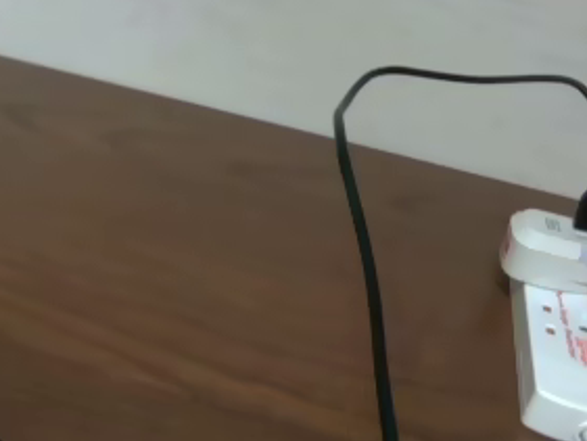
Q: Okay, how far behind the surface at column 481, row 325 does the surface at column 13, row 101 sit? Answer in a sentence.
A: In this image, the surface at column 13, row 101 is behind the surface at column 481, row 325 by roughly 0.156 metres.
Q: The surface at column 53, row 383 — depth? Answer in a sentence.
A: Measured from the camera, the surface at column 53, row 383 is 0.324 metres away.
Q: If you measured straight from the surface at column 481, row 325 to the surface at column 13, row 101 with a ruler, what would you get? Answer in a sentence.
A: Taking depth into account, the surface at column 481, row 325 and the surface at column 13, row 101 are 0.422 metres apart.
